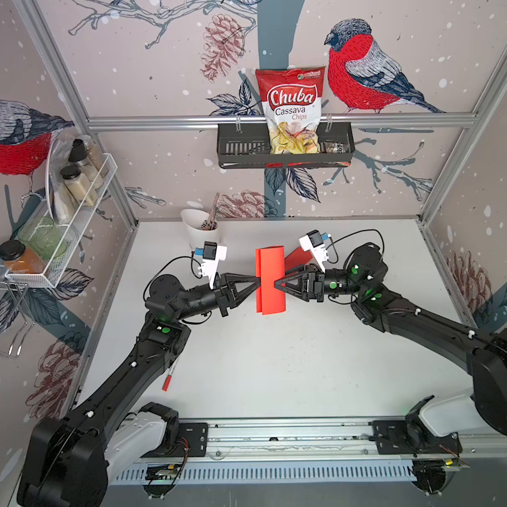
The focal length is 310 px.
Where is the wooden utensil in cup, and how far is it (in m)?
(208, 224), 1.111 m
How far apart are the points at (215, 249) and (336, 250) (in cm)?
26.3
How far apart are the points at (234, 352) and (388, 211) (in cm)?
83.9
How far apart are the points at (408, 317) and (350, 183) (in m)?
0.720
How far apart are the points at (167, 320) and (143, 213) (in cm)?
76.7
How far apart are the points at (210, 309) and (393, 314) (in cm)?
36.3
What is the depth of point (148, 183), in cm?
116.7
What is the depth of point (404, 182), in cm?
119.0
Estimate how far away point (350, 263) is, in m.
0.637
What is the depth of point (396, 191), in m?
1.218
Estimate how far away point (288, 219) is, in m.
1.280
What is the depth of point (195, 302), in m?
0.625
